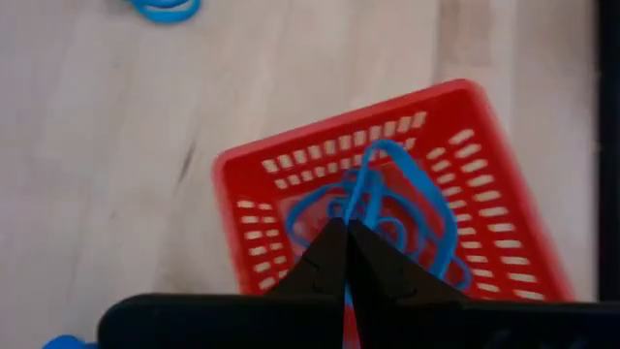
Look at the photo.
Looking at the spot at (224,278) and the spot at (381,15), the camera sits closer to the spot at (224,278).
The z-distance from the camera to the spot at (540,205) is 18.4 centimeters.
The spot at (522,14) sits 20.6 centimeters from the camera.
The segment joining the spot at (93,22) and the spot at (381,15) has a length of 19.1 centimeters.
